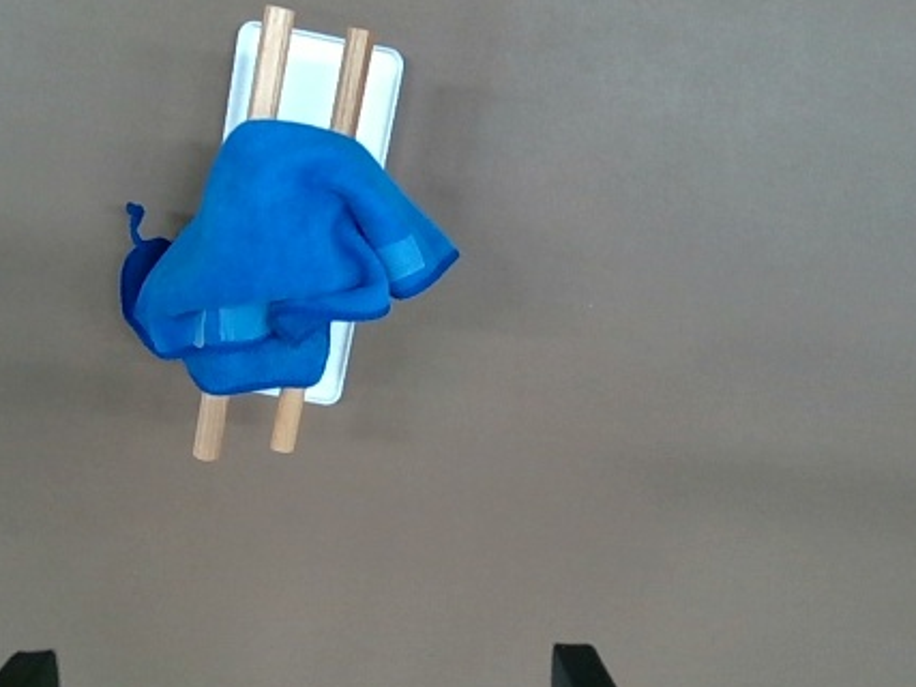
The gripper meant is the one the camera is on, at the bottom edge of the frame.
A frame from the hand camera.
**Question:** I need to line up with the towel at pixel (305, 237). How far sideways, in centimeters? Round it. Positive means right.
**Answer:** -2

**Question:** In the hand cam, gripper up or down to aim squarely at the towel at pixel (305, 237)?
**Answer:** up

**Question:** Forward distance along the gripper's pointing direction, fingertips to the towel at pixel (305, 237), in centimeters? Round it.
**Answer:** 25

